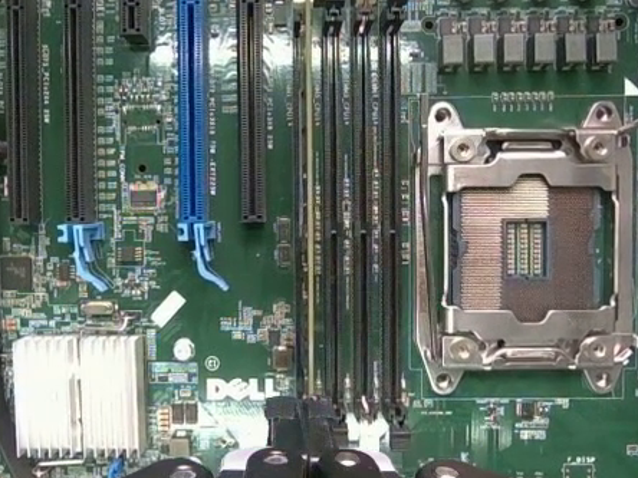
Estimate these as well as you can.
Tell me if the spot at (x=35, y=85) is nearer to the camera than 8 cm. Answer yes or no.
No

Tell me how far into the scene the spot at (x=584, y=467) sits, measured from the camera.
About 21.3 cm

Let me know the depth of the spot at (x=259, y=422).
About 20.4 cm

